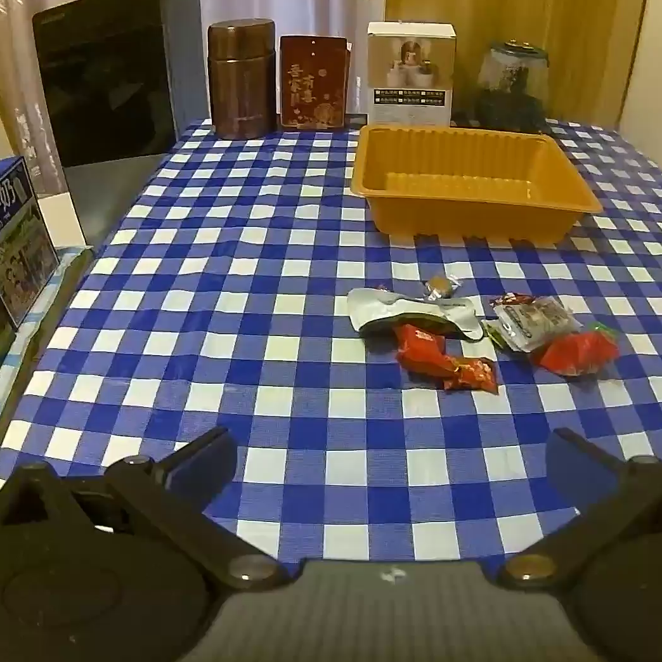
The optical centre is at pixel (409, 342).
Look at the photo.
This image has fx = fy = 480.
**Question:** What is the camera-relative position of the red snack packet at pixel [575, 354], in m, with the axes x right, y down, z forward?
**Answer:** (0.143, 0.030, 0.350)

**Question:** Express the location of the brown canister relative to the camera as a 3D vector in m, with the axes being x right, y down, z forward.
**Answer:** (-0.235, -0.416, 0.625)

